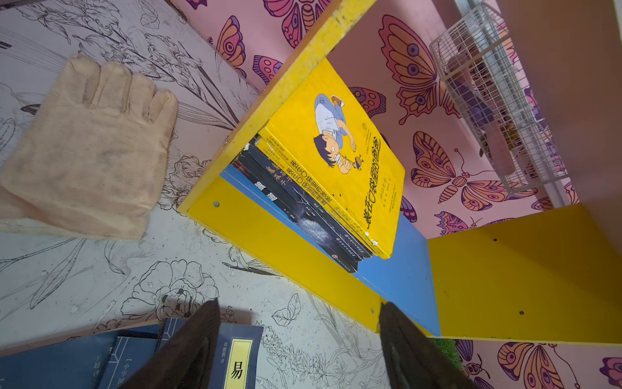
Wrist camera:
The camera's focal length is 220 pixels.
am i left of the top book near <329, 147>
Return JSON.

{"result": true}

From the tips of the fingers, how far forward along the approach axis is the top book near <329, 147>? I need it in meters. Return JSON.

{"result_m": 0.17}

